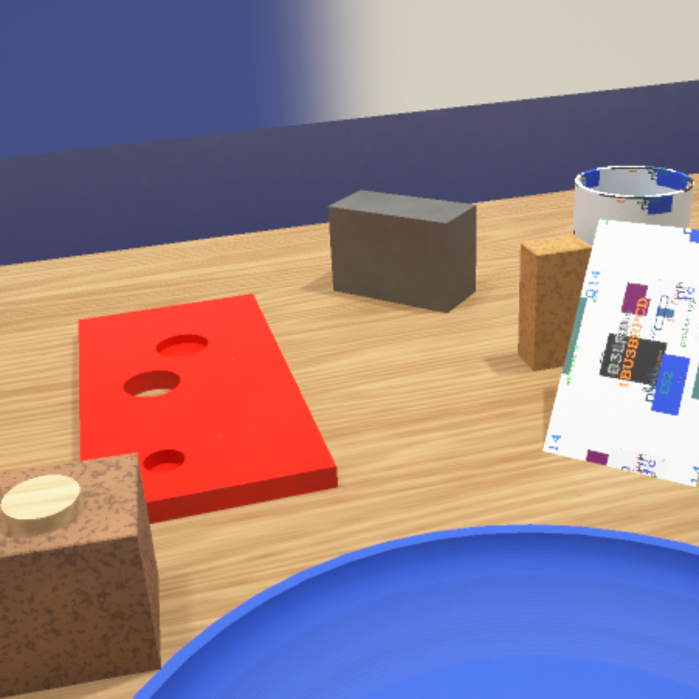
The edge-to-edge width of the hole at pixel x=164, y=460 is 1.9 centimetres.
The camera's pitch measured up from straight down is 64 deg.
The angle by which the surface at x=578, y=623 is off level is 26 deg.
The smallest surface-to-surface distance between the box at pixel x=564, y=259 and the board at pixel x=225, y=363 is 12.4 centimetres.
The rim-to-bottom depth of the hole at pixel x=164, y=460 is 0.7 centimetres.
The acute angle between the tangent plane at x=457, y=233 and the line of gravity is 0 deg.
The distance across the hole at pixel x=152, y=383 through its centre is 3.0 centimetres.
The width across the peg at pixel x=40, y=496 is 2.5 centimetres.
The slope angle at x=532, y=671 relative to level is 0 deg.
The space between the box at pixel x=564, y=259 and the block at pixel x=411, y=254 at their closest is 6.9 centimetres.
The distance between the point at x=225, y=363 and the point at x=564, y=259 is 18.4 centimetres.
